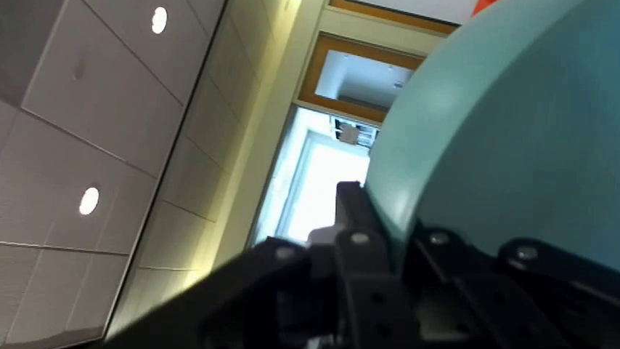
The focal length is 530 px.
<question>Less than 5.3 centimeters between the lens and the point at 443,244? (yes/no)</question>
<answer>no</answer>
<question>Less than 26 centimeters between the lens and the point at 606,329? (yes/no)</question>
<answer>yes</answer>
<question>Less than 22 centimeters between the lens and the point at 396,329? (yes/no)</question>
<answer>yes</answer>
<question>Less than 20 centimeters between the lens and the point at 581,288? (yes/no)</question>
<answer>yes</answer>
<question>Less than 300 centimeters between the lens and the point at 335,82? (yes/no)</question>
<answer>no</answer>
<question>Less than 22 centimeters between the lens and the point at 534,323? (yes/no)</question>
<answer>yes</answer>
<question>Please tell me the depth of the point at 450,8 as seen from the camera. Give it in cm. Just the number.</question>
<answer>374.9</answer>
